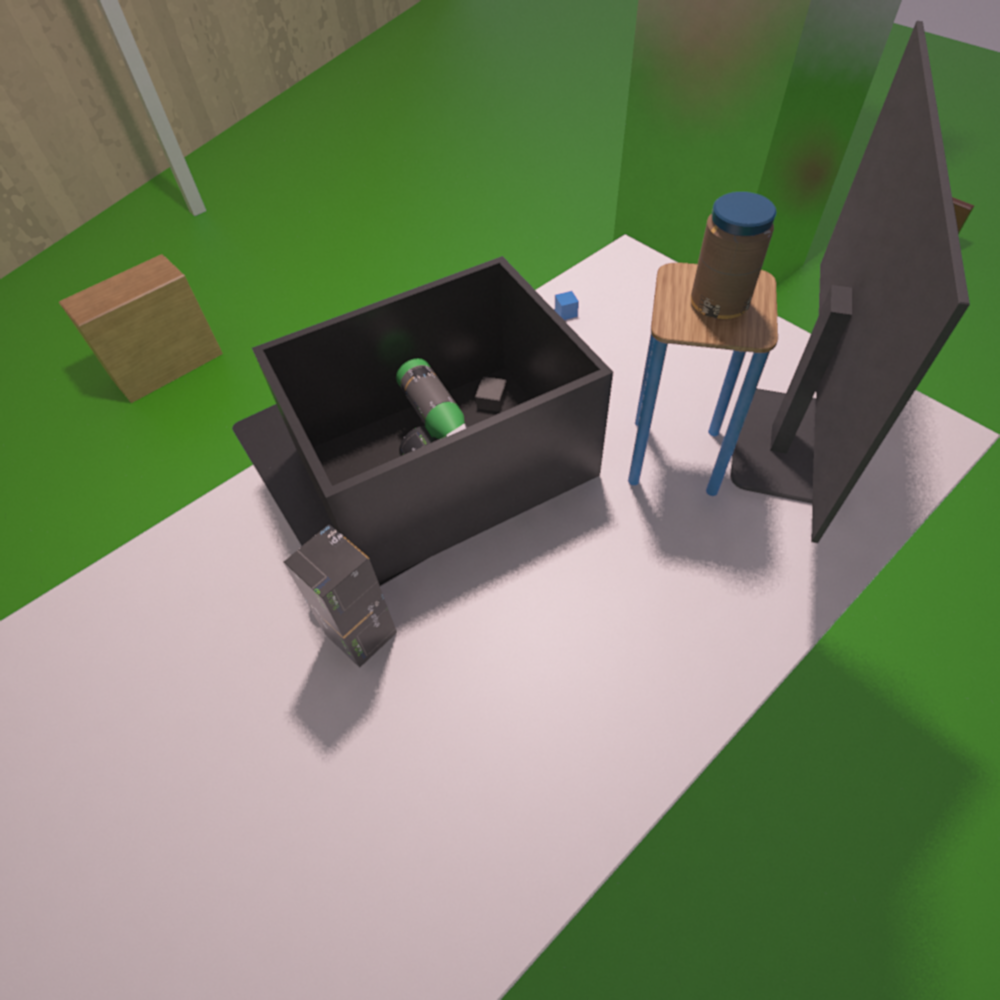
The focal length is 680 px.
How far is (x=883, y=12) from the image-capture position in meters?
1.99

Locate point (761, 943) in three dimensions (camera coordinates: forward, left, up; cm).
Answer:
(142.9, -55.4, -93.9)

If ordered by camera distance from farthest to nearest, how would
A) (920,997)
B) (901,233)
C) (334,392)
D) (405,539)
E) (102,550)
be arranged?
(102,550) → (920,997) → (334,392) → (405,539) → (901,233)

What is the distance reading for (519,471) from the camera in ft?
3.08

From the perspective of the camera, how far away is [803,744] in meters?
1.66

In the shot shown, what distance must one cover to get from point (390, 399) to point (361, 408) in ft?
0.17

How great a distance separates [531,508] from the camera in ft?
3.37

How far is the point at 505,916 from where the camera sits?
71.9cm

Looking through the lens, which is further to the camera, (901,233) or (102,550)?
(102,550)

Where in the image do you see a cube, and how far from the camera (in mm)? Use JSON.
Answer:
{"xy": [566, 305], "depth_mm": 1257}

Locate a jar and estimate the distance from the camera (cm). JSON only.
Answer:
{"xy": [732, 254], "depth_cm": 74.2}

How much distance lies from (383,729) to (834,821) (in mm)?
1252

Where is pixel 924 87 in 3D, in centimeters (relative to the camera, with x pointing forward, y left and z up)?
(74.6, -46.9, 45.6)

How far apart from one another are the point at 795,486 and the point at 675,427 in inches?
8.18

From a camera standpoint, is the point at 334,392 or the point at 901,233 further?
the point at 334,392

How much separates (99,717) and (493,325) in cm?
80.0

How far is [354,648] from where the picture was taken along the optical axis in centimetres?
84.9

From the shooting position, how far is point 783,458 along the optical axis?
105.4 centimetres

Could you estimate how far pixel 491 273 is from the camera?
1.04 m
